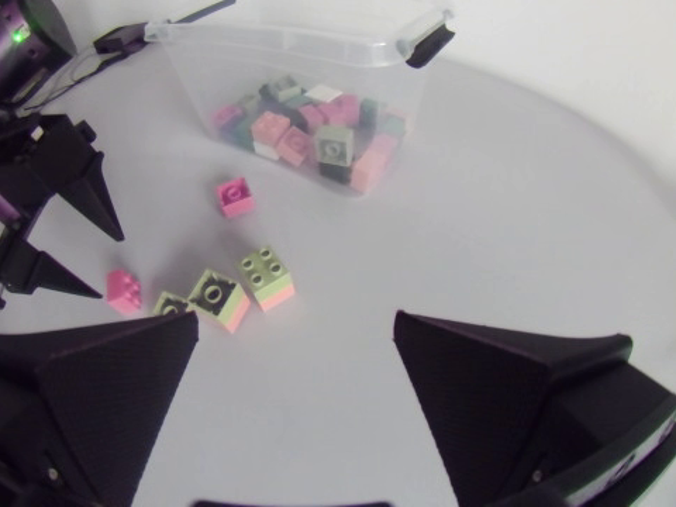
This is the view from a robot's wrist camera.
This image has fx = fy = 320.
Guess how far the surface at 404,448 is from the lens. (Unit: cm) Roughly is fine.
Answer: 20
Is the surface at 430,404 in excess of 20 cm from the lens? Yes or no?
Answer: no
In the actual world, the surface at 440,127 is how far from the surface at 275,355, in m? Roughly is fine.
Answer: 0.34
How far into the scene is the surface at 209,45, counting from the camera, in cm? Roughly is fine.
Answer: 22
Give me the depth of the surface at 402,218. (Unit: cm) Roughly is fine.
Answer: 31
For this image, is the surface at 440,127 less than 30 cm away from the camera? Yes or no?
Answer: no
